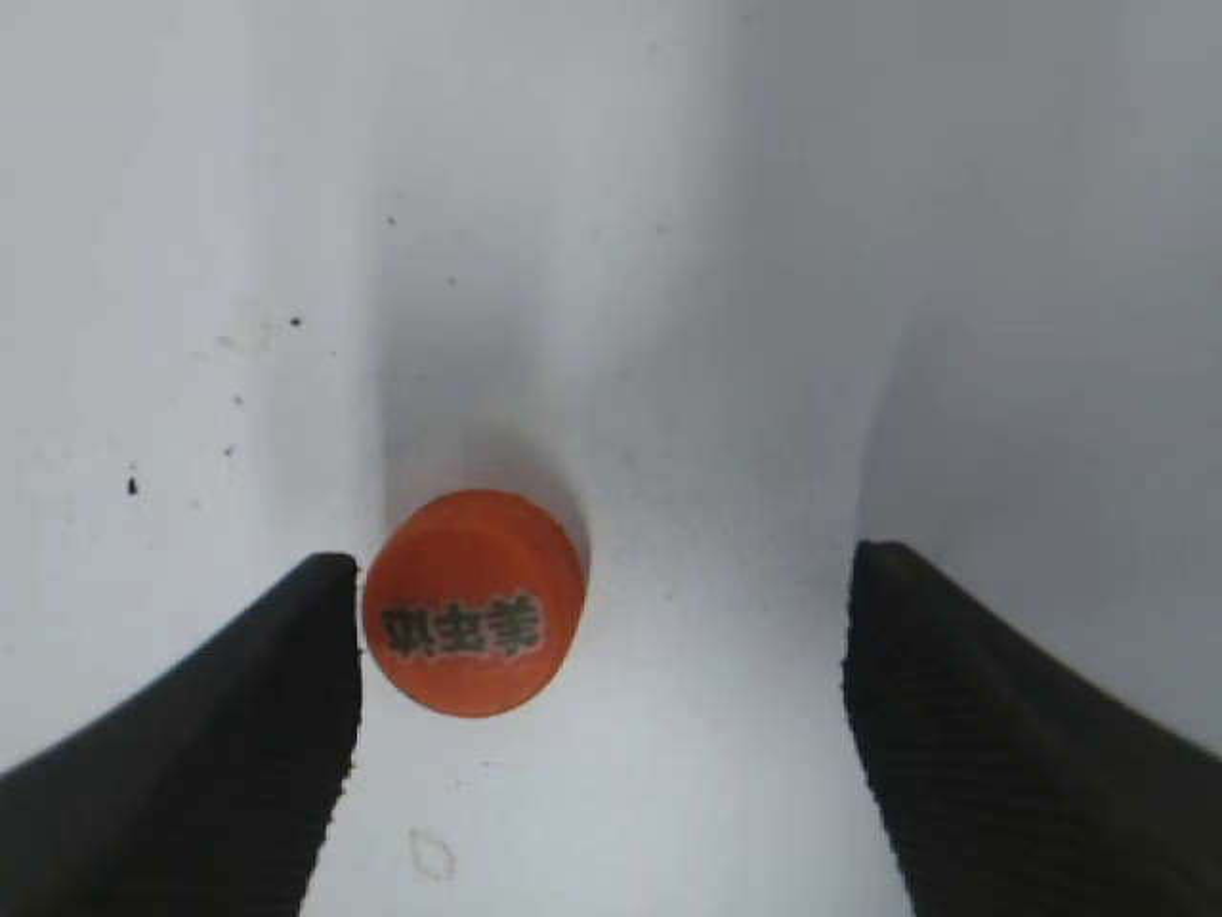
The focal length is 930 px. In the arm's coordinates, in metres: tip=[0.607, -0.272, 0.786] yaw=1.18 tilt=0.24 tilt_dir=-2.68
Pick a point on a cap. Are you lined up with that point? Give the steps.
Cap: pixel (474, 600)
Spot straight below the gripper: (619, 585)
Offset right in the image: about -0.017 m
Offset up in the image: about 0.003 m
Image right, in the arm's axes = (cos(yaw), sin(yaw)) = (cos(1.18), sin(1.18)) = (0.381, 0.925)
Image up, in the arm's axes = (-sin(yaw), cos(yaw)) = (-0.925, 0.381)
Move = offset right * image right + offset up * image up = -0.017 * (0.381, 0.925) + 0.003 * (-0.925, 0.381) = (-0.009, -0.015) m
New position = tip + move = (0.607, -0.272) + (-0.009, -0.015) = (0.598, -0.287) m
Length of the move = sqrt((-0.009)^2 + (-0.015)^2) = 0.017 m
Lined up (within 0.02 m)? 0.017 < 0.02, so yes
